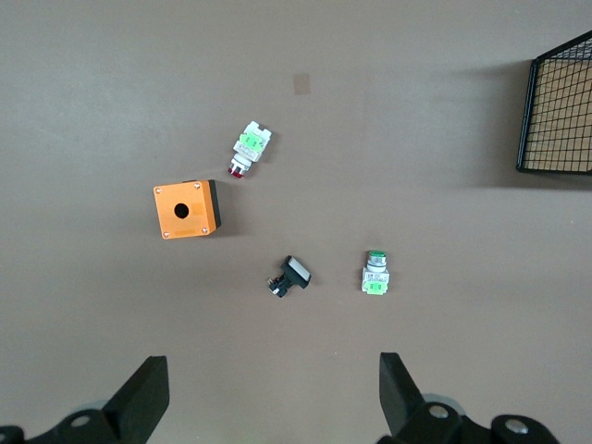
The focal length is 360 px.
**Question:** Left of the end effector or right of it, where's the orange box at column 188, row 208?
**Answer:** left

**Question:** how far till the fingertips are even with the orange box
(Unit: centimeters)
**Answer:** 34.1

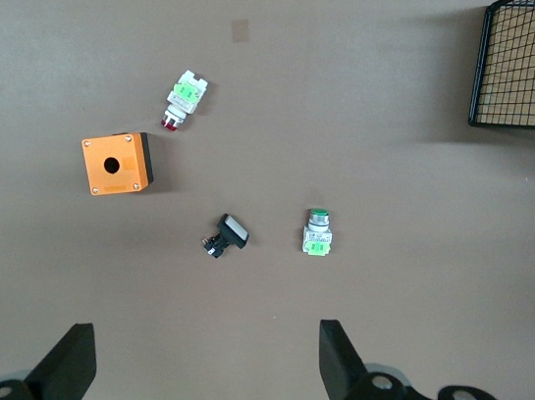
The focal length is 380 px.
**Question:** Left of the end effector or right of it, where's the orange box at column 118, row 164?
**Answer:** left

**Question:** how far till the fingertips are even with the orange box
(Unit: centimeters)
**Answer:** 35.1

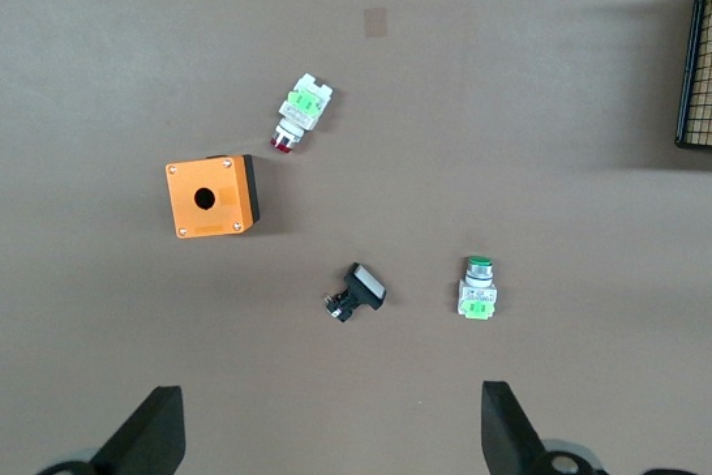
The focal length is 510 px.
**Question:** Left of the end effector or right of it, where's the orange box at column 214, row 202?
**Answer:** left

**Question:** how far till the fingertips are even with the orange box
(Unit: centimeters)
**Answer:** 34.4

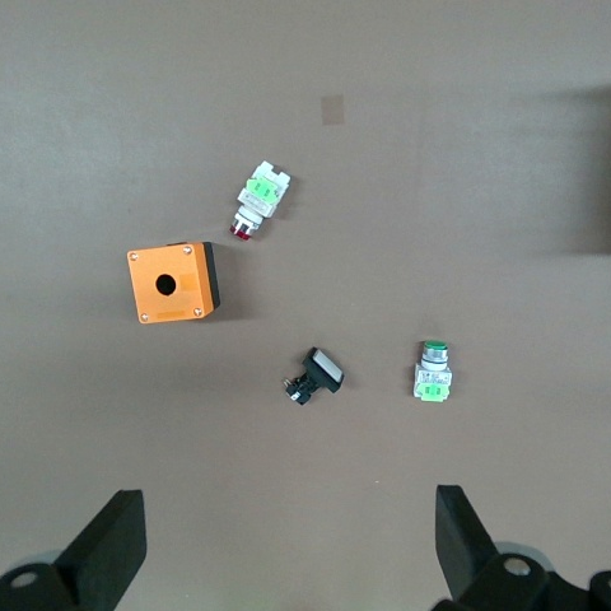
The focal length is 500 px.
**Question:** Left of the end effector or right of it, where's the orange box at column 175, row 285?
**Answer:** left

**Question:** how far till the fingertips are even with the orange box
(Unit: centimeters)
**Answer:** 34.7

